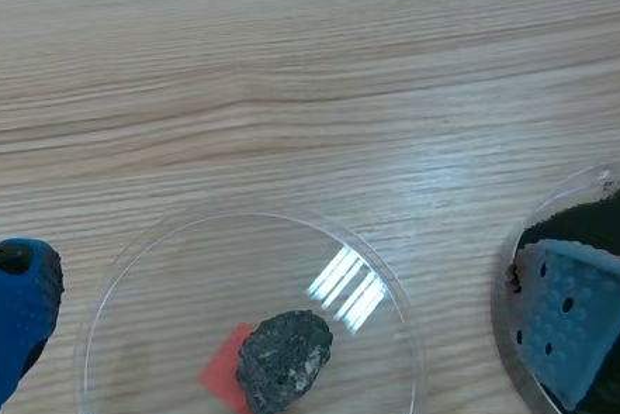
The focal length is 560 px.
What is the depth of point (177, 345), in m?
0.162
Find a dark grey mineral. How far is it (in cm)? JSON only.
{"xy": [284, 354], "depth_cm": 14.8}
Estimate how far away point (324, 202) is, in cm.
17.5
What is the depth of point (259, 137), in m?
0.184
